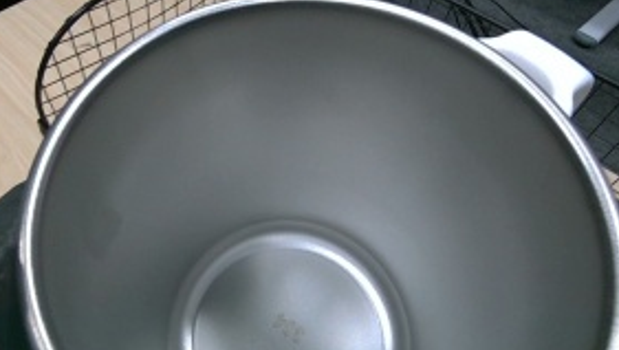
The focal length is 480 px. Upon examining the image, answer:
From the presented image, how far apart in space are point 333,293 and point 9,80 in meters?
0.446

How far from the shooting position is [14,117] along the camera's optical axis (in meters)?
0.400

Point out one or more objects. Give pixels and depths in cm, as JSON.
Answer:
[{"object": "steel cup", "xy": [320, 225], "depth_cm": 10.6}]

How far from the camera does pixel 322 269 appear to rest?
0.104m

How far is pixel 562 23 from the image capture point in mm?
1531

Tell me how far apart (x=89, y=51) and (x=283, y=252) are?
433 mm

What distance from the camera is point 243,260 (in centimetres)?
10.3

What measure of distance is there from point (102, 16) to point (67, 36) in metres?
0.045

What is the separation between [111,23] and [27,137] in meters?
0.161

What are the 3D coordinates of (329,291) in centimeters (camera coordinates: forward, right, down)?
(10.3, 0.4, 2.4)

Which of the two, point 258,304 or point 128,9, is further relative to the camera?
point 128,9

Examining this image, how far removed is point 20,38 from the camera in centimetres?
45.5

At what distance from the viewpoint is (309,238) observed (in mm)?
106

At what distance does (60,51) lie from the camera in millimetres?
453

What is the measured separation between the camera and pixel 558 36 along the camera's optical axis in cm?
149.4

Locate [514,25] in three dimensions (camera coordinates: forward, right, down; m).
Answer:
(1.503, 0.614, -0.455)
